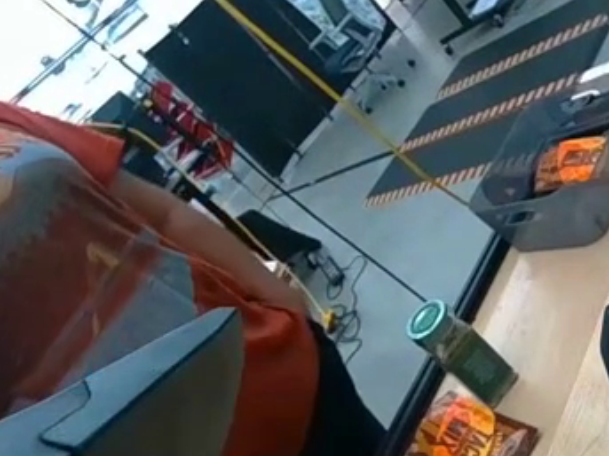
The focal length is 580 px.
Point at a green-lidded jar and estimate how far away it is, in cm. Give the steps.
Location: (455, 343)
Edges: (416, 310), (505, 392)
Apparent span = sqrt((505 - 416)^2 + (392 - 310)^2) = 121 px
Real span ≈ 11.3 cm
Distance from the camera = focal length * real span / apparent span = 580 * 11.3 / 121 = 54.2 cm
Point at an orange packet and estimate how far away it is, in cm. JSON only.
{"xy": [471, 442], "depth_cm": 51.0}
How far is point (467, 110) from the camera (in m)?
3.615
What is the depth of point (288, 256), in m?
3.453
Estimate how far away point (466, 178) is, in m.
2.977
